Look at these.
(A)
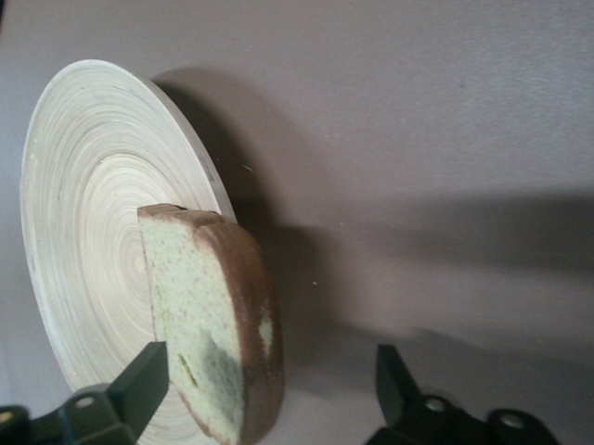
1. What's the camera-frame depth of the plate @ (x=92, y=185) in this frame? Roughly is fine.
Approximately 300 millimeters
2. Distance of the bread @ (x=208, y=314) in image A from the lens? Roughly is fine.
Approximately 152 millimeters
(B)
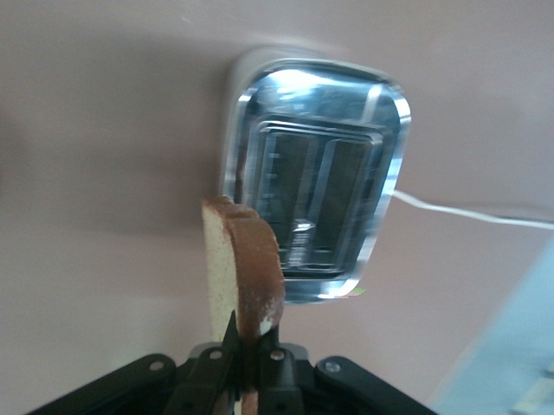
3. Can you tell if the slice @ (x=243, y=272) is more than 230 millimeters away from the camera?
No
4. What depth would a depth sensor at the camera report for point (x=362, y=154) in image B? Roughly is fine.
Approximately 298 millimeters
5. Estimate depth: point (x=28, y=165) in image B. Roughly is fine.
Approximately 430 millimeters
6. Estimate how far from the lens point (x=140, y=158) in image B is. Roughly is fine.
Approximately 448 millimeters
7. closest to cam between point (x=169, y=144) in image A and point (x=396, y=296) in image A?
Point (x=396, y=296) in image A
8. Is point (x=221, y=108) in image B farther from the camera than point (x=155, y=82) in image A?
Yes
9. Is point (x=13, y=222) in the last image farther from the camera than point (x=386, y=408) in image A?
Yes
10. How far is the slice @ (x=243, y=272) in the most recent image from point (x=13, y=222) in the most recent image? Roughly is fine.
Approximately 487 millimeters
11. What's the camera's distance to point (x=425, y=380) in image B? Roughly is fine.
Approximately 810 millimeters
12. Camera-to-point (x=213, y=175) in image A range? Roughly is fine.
Approximately 176 millimeters
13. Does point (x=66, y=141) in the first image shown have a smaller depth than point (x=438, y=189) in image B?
Yes
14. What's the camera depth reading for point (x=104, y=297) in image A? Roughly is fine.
Approximately 324 millimeters
